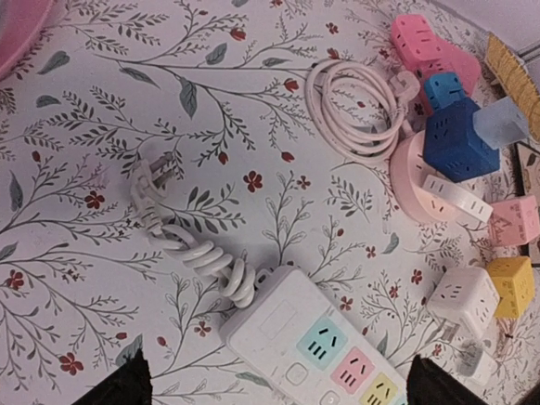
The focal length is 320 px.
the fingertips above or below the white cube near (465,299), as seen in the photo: Below
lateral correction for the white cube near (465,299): Right
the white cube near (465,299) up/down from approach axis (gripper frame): Down 4 inches
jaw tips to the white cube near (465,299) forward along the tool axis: 6 inches
